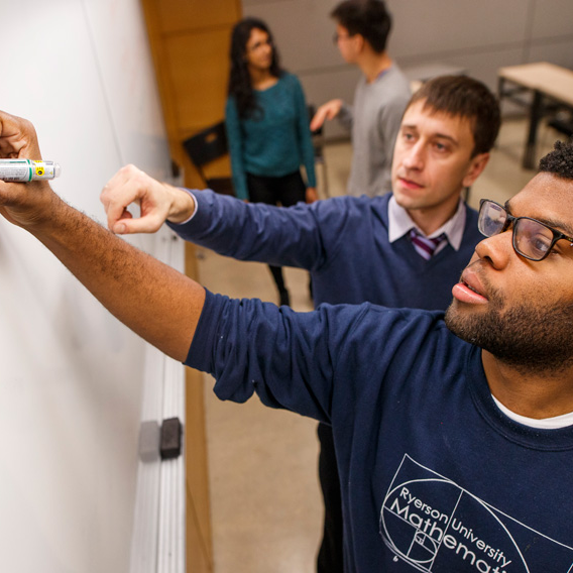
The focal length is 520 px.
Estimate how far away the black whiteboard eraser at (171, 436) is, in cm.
135.4
